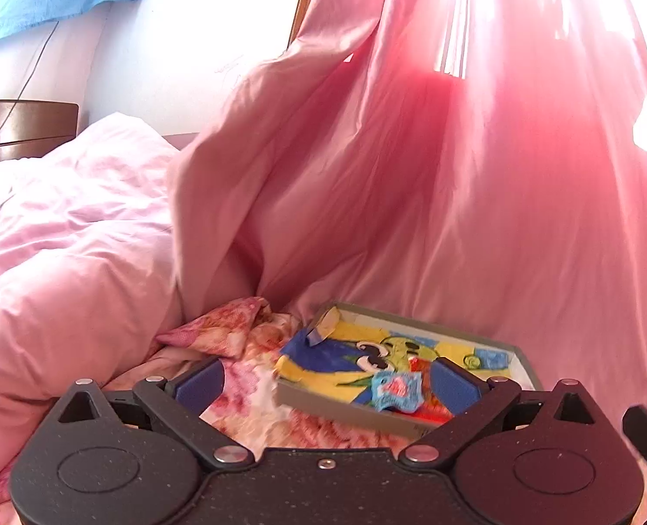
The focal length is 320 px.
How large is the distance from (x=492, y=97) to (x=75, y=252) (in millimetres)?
637

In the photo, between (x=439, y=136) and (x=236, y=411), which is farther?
(x=439, y=136)

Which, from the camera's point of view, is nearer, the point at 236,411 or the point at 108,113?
the point at 236,411

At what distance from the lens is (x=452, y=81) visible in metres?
0.479

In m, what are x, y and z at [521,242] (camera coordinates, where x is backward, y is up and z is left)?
(-0.477, 0.039, -0.336)

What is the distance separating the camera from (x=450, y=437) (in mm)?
63

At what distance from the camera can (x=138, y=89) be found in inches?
33.49

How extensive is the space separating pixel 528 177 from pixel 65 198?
75.3 centimetres

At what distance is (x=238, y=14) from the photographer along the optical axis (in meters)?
0.709

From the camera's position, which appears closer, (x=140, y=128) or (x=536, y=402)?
(x=536, y=402)

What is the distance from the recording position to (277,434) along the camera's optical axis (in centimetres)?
33.9

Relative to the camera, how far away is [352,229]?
61.1cm

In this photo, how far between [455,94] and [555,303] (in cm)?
41.4

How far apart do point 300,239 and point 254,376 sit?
0.220 m

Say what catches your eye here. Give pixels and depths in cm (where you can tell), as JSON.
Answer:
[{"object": "floral sheet", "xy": [237, 335], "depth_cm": 42.4}, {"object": "pale pink duvet", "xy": [63, 244], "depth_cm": 34.0}, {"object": "shallow grey box", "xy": [337, 407], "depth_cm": 31.2}, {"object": "light blue snack packet", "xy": [398, 389], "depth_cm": 36.6}, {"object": "wooden headboard", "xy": [24, 127]}, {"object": "red-orange packet", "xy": [428, 413]}]

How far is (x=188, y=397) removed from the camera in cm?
10.2

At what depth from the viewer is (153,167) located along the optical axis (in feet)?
1.864

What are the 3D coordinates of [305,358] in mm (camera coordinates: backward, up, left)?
(-405, -123, 23)
